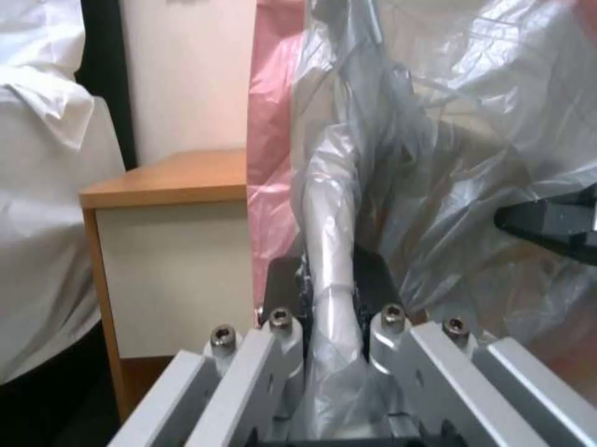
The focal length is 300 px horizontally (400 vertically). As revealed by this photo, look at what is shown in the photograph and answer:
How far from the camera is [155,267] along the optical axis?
36.3 cm

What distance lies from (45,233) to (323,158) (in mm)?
388

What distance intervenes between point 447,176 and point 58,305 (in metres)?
0.450

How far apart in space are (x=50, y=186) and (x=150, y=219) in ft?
0.528

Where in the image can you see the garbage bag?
(329, 249)

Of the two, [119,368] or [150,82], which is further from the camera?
[150,82]

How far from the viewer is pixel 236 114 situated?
2.098ft

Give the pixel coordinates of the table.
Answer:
[168, 180]

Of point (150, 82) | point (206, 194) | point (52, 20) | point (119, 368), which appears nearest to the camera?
point (206, 194)

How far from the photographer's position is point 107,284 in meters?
0.365

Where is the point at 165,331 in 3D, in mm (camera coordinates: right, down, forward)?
(-170, 100, 382)

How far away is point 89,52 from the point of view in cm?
55.6

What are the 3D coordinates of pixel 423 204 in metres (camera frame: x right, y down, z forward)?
(0.067, -0.009, 0.164)

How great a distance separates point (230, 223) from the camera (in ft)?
1.160

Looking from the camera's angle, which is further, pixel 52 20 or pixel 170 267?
pixel 52 20

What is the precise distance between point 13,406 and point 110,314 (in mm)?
125

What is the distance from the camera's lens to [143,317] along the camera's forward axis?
37.7 centimetres

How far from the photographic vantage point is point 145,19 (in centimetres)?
59.3

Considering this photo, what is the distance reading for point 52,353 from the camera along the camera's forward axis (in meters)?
0.354
